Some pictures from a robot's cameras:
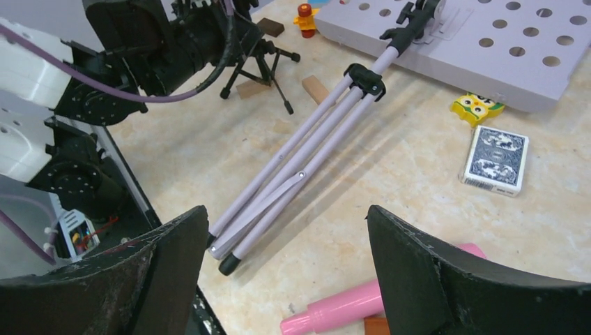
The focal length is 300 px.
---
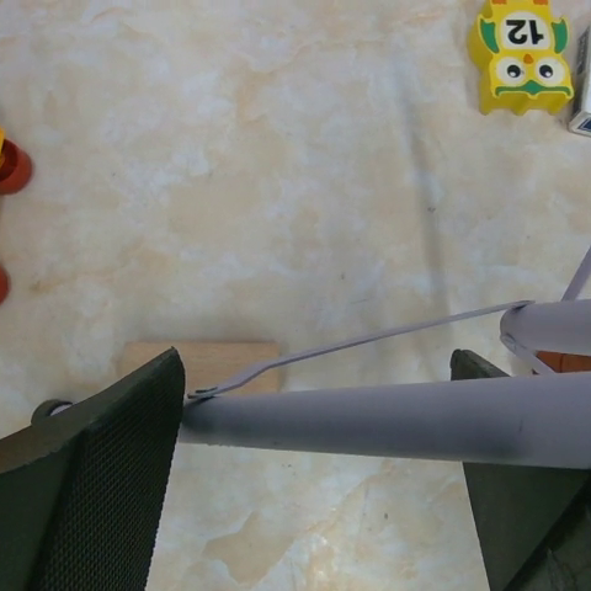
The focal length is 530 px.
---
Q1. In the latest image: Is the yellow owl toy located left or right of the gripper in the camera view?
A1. Right

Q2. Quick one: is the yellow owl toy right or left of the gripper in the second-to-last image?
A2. Right

